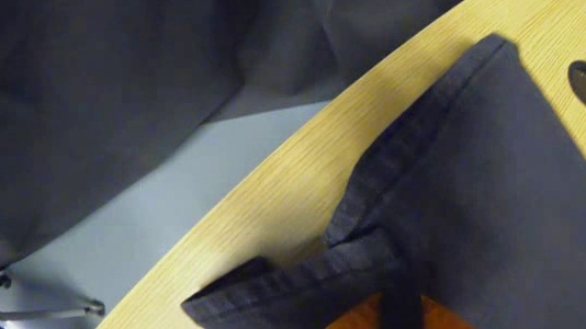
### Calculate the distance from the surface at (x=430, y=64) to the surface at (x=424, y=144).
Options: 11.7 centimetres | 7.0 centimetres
7.0 centimetres

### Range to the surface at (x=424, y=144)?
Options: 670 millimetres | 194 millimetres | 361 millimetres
194 millimetres

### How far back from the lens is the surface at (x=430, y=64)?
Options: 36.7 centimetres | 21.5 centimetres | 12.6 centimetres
21.5 centimetres

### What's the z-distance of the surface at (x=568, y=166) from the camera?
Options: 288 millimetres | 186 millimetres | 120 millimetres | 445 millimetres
186 millimetres

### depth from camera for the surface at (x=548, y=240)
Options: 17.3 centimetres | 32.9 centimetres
17.3 centimetres

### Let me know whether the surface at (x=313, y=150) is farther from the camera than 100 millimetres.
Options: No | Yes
Yes

